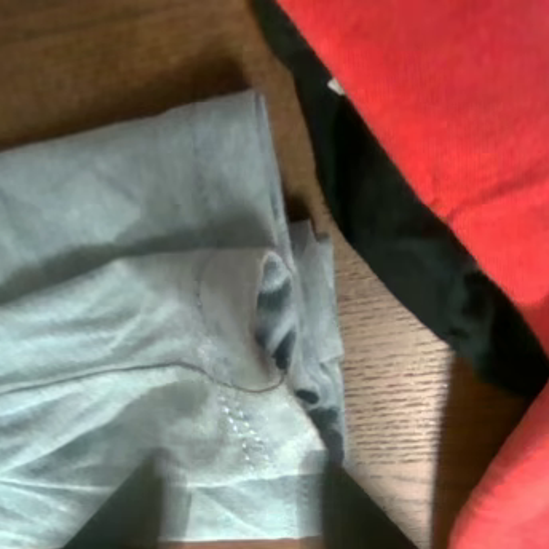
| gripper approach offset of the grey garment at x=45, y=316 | 46 mm. |
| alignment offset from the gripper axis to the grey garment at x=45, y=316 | Left by 50 mm, up by 8 mm. |
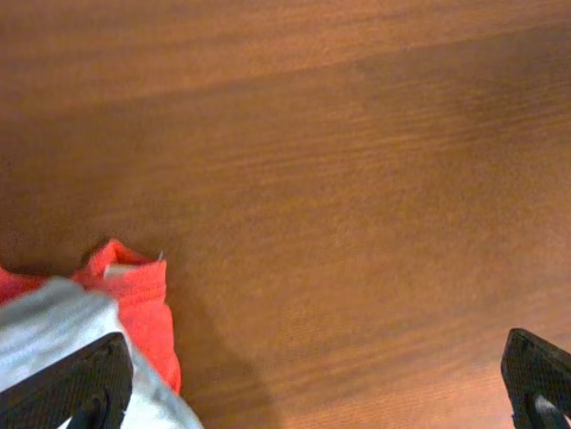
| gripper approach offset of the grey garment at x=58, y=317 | 112 mm. |
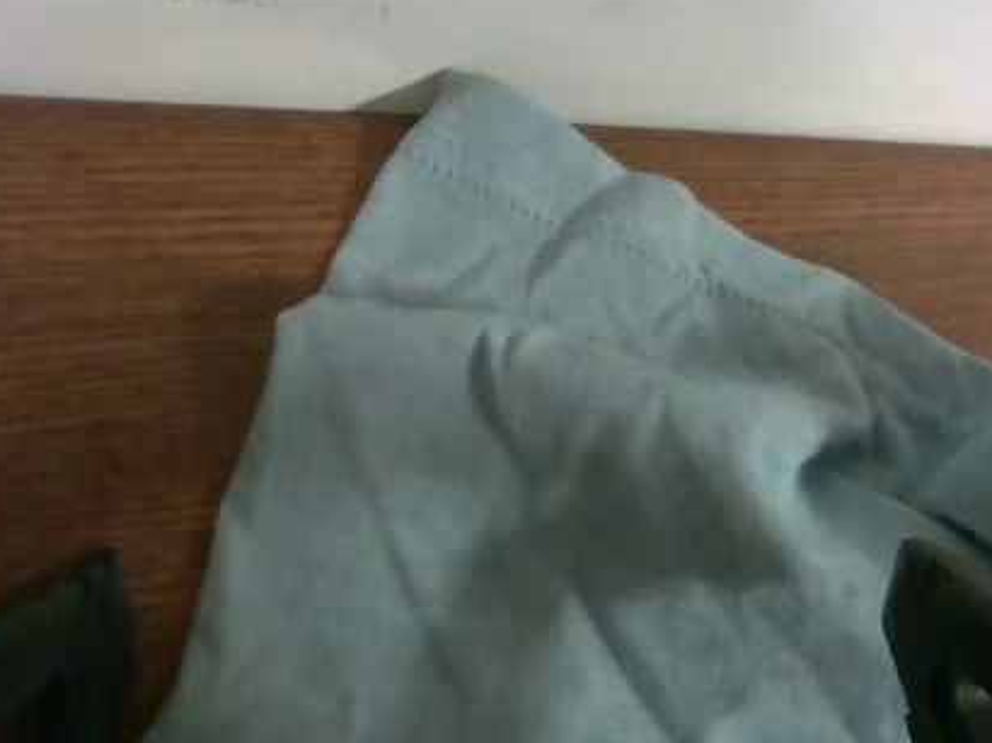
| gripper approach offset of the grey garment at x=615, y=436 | 37 mm. |
